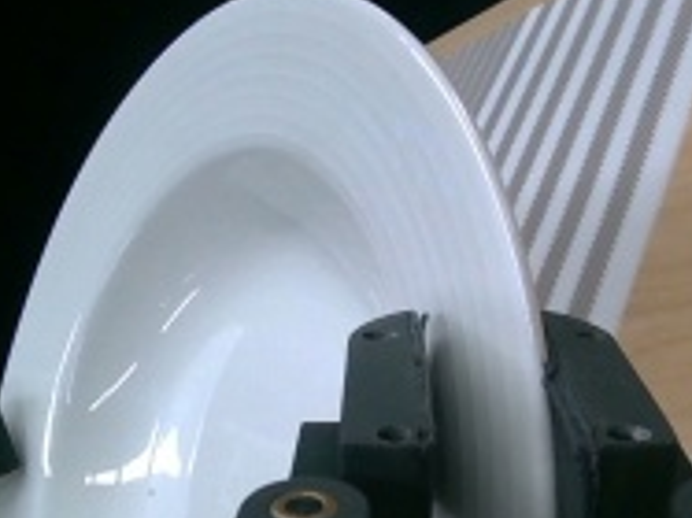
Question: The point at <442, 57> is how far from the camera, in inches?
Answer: About 22.1 in from the camera.

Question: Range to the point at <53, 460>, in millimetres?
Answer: Estimated at 224 mm.

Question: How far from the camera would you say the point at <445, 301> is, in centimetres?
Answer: 9.7 cm or so.

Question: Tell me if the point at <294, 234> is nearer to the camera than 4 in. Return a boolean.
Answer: false

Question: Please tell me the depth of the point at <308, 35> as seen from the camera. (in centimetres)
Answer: It's about 15.0 cm away.

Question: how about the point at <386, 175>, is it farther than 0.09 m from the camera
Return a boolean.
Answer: true

